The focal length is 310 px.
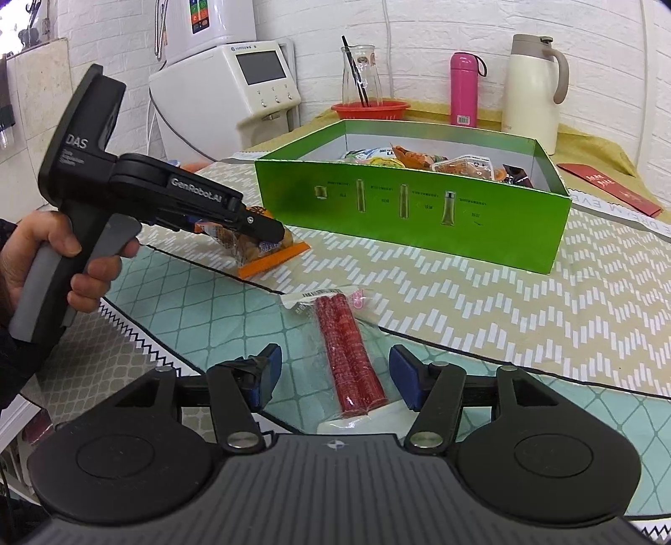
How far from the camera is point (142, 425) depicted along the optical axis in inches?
2.07

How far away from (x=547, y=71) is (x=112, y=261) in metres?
0.726

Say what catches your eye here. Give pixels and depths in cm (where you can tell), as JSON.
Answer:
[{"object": "white countertop water dispenser", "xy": [235, 84]}, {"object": "cream thermal jug", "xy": [535, 90], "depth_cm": 44.8}, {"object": "pink flask", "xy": [463, 87], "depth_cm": 55.7}, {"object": "white brick-pattern wall", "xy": [419, 33], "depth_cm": 57.9}]

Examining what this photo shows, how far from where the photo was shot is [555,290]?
198mm

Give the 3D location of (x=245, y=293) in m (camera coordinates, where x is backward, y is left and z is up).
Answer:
(-0.232, 0.069, -0.016)

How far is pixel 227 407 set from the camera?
0.068 metres

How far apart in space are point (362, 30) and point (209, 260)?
0.743m

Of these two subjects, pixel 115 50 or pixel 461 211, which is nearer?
pixel 461 211

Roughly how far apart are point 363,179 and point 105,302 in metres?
0.264

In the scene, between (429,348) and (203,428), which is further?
(429,348)

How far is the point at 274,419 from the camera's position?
0.483 ft

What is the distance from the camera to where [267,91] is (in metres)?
0.714

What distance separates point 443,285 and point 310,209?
14.0cm

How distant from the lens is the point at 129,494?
3.4 cm

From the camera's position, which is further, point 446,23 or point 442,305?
point 446,23

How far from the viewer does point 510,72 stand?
47.8 centimetres

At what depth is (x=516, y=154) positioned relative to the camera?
1.110ft

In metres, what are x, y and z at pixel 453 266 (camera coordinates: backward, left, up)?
(-0.235, -0.093, 0.005)
